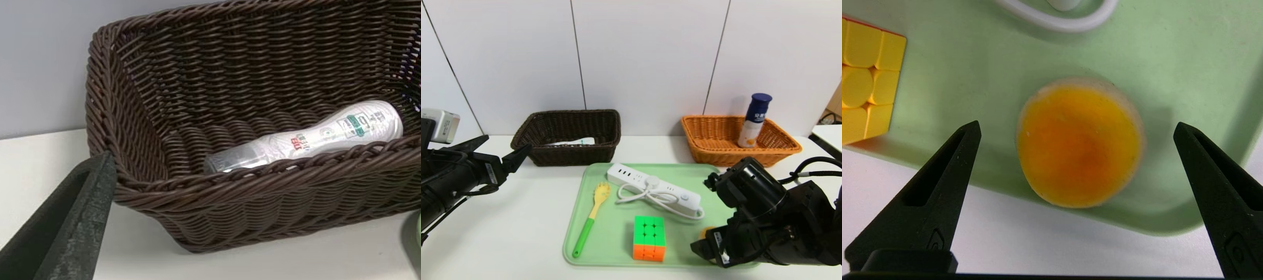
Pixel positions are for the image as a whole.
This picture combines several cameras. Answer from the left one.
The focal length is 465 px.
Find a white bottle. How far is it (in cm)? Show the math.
Location: (308, 137)
Opposite edges: (207, 155), (399, 117)
Size in the image = √((399 − 207)² + (155 − 117)²) = 196 px
Physical size ≈ 14.7 cm
Distance = focal length × physical size ÷ size in the image = 465 × 14.7 ÷ 196 = 34.9 cm
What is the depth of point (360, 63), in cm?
41.8
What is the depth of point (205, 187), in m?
0.24
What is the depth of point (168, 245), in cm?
33.5
